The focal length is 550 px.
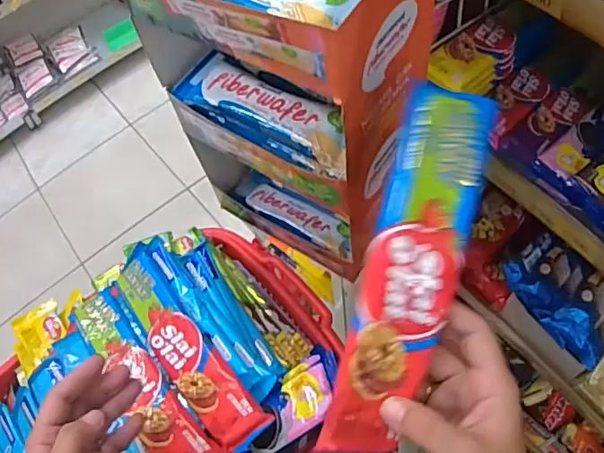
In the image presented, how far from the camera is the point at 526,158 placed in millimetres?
488

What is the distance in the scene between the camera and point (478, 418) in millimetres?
261

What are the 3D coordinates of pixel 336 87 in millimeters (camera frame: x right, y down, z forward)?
(16, -65, 252)

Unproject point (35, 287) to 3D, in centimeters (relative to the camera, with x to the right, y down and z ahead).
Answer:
(-74.0, 16.4, 140.0)

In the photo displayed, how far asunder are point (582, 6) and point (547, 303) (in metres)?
0.355

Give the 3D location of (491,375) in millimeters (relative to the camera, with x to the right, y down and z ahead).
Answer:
(97, 75, 263)

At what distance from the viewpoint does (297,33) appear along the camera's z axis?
23.2 centimetres

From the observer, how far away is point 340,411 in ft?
0.869

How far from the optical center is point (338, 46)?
227 mm

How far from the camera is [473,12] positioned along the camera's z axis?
1.673ft

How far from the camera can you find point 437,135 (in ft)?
0.854

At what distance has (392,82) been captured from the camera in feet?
1.019

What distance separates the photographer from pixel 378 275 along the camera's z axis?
261 millimetres
